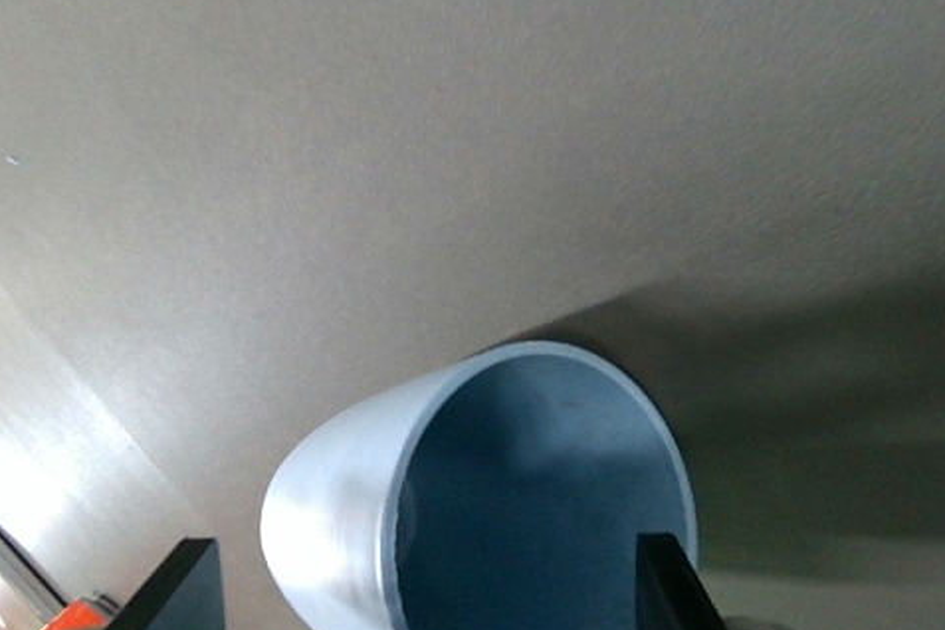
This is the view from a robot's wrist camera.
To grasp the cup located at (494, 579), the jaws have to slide right.
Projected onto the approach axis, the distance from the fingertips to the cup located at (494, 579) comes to 3.5 centimeters.
